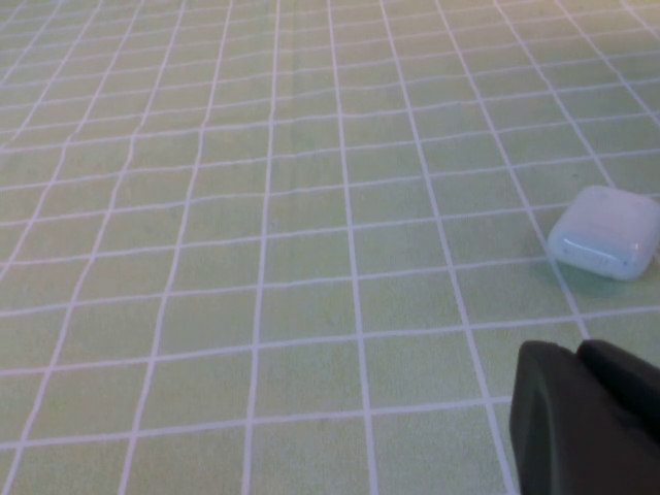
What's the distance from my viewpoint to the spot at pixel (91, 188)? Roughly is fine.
~16 inches

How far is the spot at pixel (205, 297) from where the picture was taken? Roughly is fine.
~12 inches

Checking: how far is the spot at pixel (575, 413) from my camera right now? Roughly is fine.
~3 inches

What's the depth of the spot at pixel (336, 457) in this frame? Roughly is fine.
~9 inches

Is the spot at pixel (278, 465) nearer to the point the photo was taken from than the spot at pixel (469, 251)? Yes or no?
yes

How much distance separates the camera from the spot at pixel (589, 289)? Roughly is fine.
~11 inches

